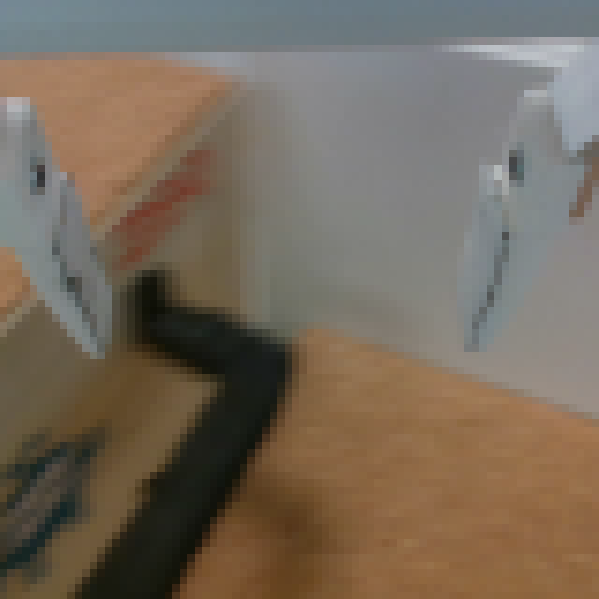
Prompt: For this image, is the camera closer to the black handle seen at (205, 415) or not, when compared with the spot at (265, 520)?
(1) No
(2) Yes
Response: 2

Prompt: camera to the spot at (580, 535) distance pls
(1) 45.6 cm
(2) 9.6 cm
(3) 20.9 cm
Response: 1

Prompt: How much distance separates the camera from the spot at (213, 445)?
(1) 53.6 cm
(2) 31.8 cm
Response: 2

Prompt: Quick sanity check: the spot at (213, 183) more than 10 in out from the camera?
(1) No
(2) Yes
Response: 2

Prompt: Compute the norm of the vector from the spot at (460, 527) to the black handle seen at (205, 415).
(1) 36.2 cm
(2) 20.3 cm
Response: 2

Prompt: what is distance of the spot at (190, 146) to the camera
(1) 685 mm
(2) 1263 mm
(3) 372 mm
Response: 3

